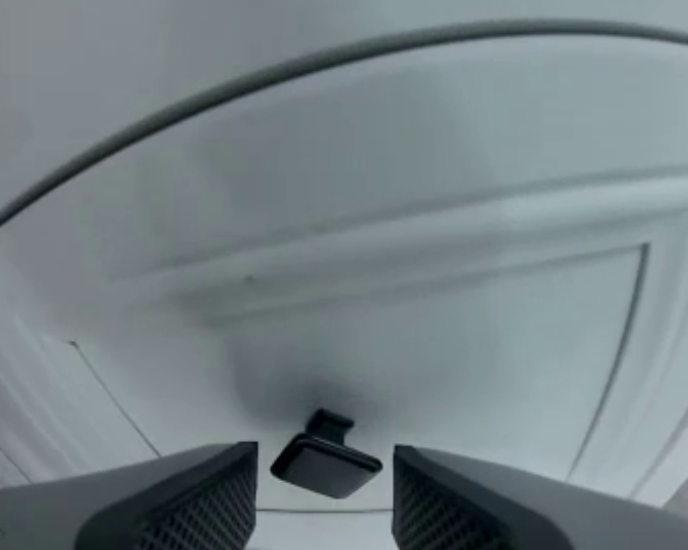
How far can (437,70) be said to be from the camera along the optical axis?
0.05 metres

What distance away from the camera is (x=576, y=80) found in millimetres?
49

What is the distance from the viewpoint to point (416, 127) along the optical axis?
60 millimetres

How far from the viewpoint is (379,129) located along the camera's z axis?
0.201 ft
